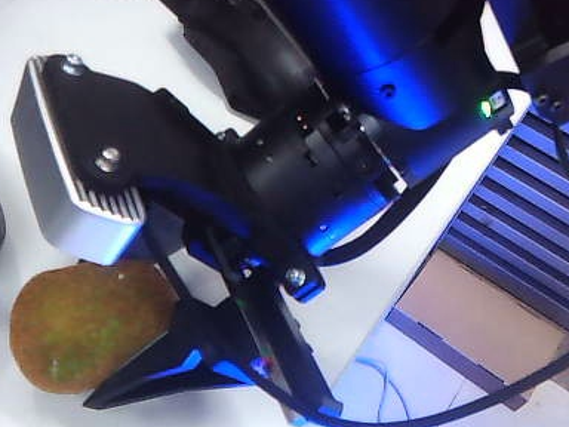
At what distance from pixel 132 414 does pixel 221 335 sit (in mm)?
89

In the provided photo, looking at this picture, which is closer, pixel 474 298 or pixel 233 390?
pixel 233 390

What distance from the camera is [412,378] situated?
1167 millimetres

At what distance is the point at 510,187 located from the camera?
115.2 centimetres

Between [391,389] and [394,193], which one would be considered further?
[391,389]

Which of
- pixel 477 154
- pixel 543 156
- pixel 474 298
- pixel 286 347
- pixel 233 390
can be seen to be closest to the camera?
pixel 286 347

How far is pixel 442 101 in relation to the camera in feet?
0.715

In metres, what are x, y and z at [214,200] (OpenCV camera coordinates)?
(-0.023, -0.004, 0.221)

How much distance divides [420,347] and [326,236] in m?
1.014

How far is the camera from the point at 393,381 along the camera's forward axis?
1.158m

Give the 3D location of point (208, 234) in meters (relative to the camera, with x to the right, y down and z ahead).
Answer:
(-0.027, 0.008, 0.239)

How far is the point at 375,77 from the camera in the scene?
8.23 inches

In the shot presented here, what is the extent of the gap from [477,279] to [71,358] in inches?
43.92

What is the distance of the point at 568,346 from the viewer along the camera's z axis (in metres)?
1.226

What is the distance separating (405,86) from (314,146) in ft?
0.128

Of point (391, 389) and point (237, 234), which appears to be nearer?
point (237, 234)

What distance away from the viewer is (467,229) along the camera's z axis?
4.149ft

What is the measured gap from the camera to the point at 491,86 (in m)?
0.224

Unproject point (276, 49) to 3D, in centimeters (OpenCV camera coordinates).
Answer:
(-0.5, -9.7, 40.5)

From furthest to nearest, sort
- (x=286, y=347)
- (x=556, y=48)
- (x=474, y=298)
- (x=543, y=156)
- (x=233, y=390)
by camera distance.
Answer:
(x=474, y=298), (x=543, y=156), (x=233, y=390), (x=286, y=347), (x=556, y=48)

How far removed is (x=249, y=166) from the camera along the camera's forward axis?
0.796 feet

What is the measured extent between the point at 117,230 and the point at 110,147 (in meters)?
0.027

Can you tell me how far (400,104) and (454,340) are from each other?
1038 mm
